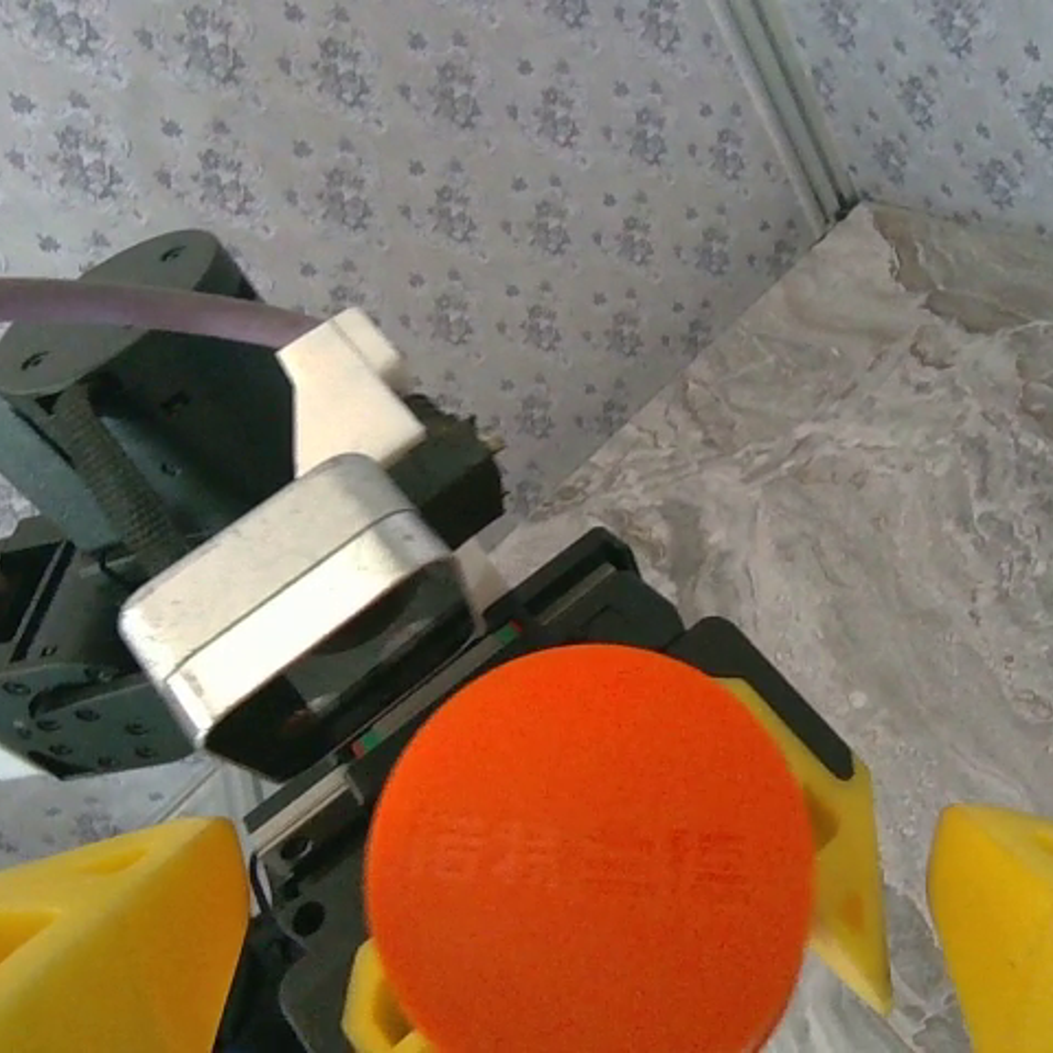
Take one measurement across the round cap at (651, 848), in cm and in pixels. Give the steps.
Actual size: about 4.8 cm
Opposite edges: (367, 848), (812, 848)
Apparent size = 812 - 367 = 445 px
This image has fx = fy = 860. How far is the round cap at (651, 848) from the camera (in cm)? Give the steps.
Depth = focal length * actual size / apparent size = 860 * 4.8 / 445 = 9.3 cm
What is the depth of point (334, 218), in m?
0.66
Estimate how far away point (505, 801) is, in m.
0.10
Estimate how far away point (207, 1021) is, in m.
0.09
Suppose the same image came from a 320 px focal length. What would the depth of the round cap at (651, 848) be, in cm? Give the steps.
Depth = focal length * actual size / apparent size = 320 * 4.8 / 445 = 3.5 cm
